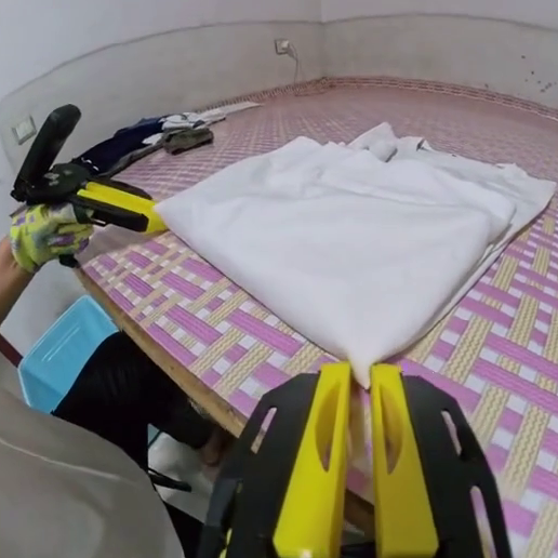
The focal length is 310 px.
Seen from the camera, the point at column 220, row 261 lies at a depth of thirty-one centimetres.
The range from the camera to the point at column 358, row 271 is twenty-four centimetres.
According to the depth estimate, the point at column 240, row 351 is twenty-three centimetres from the camera.
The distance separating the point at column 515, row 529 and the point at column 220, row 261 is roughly thirty-two centimetres.
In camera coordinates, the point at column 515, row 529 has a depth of nine centimetres.
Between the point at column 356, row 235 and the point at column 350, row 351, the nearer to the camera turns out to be the point at column 350, row 351.
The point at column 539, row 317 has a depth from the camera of nineteen centimetres.
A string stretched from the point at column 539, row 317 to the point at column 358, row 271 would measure sixteen centimetres.
